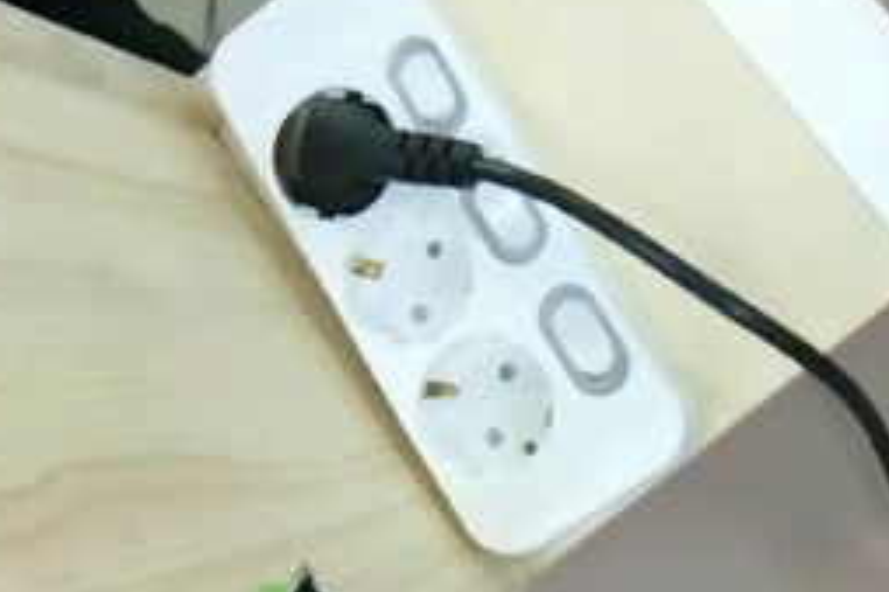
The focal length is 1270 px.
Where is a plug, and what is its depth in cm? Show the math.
Location: (337, 152)
Opposite edges: (350, 215), (390, 122)
Size in the image = sqrt((390 - 350)^2 + (215 - 122)^2) = 101 px
Actual size: about 2.8 cm
Depth = focal length * actual size / size in the image = 1270 * 2.8 / 101 = 35.2 cm
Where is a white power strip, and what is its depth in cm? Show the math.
Location: (526, 390)
Opposite edges: (340, 314), (525, 200)
Size in the image = sqrt((525 - 340)^2 + (314 - 200)^2) = 217 px
Actual size: about 6.3 cm
Depth = focal length * actual size / size in the image = 1270 * 6.3 / 217 = 36.9 cm
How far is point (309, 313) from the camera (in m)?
0.368
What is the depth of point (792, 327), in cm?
36.9
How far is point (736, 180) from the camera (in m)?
0.375
